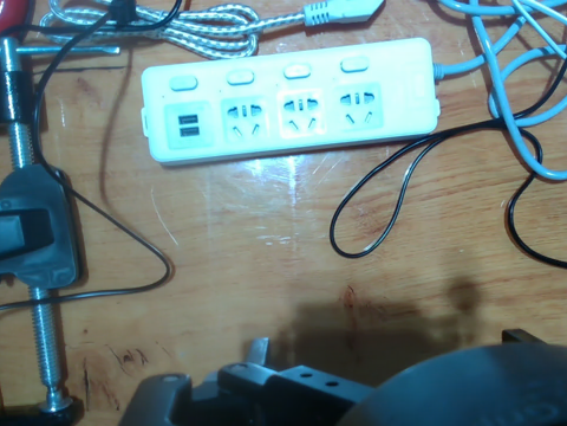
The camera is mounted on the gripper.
From where this photo was taken, how far away is the spot at (x=112, y=36), in mm?
Answer:
In this image, the depth of the spot at (x=112, y=36) is roughly 421mm.
How much distance separates the camera from the spot at (x=20, y=368), in mm?
Answer:
The camera is separated from the spot at (x=20, y=368) by 430mm.
i need the depth for the spot at (x=390, y=46)
[mm]
Answer:
The distance between the camera and the spot at (x=390, y=46) comes out to 390mm.
Give the depth of the spot at (x=202, y=192) relative to the camera. [mm]
Answer:
Along the camera's viewing axis, the spot at (x=202, y=192) is 425mm out.
